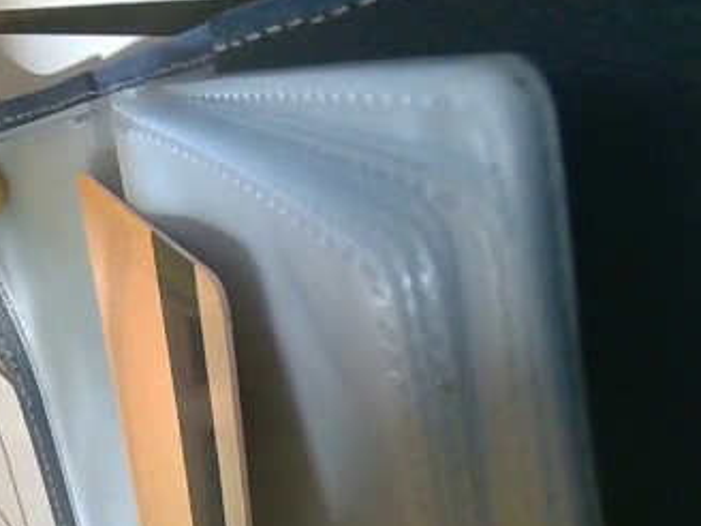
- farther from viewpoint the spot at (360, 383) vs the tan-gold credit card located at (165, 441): The tan-gold credit card located at (165, 441).
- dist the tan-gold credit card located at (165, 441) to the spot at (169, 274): 21 mm.
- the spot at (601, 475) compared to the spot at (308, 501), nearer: The spot at (601, 475).
